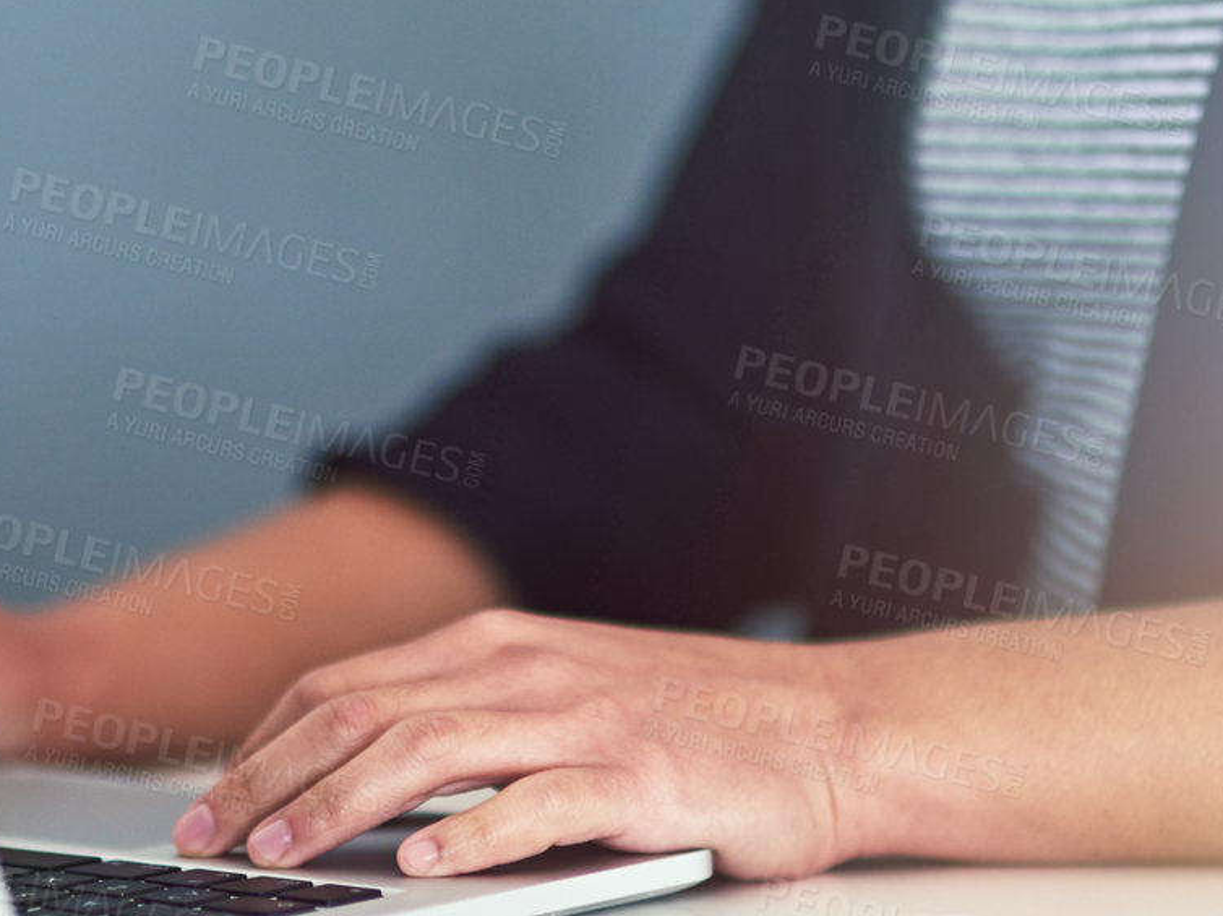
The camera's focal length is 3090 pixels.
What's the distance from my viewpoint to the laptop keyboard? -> Approximately 83.9 cm
